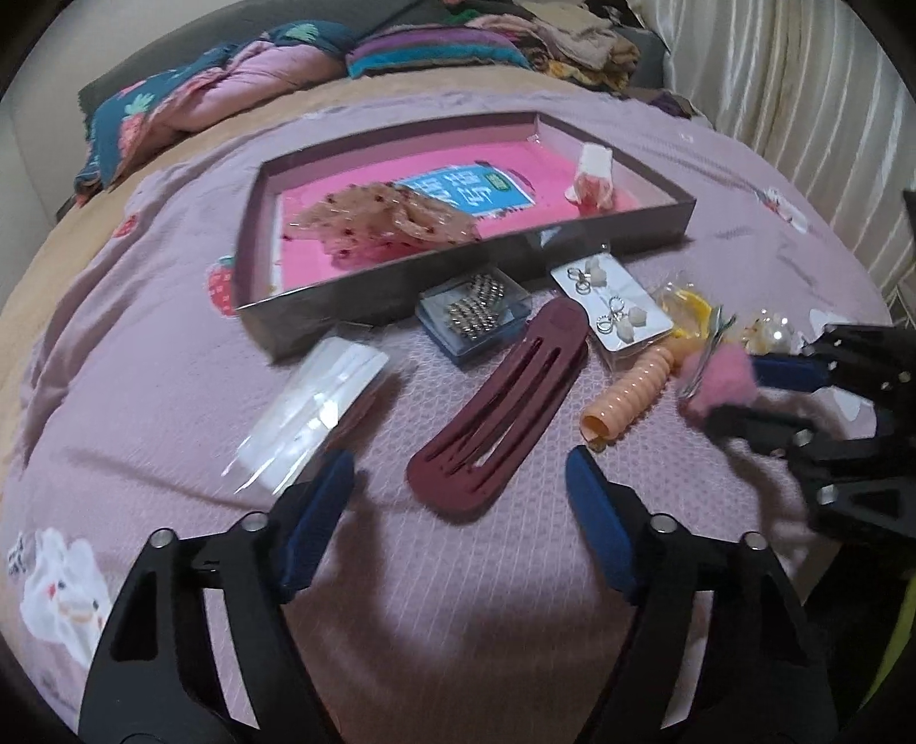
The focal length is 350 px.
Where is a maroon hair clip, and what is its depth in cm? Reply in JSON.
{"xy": [520, 399], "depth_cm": 14.1}
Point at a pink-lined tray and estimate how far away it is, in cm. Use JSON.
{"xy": [548, 228], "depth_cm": 16.5}
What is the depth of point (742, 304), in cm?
18.2
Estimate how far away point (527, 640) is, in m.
0.090
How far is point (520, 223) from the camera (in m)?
0.226
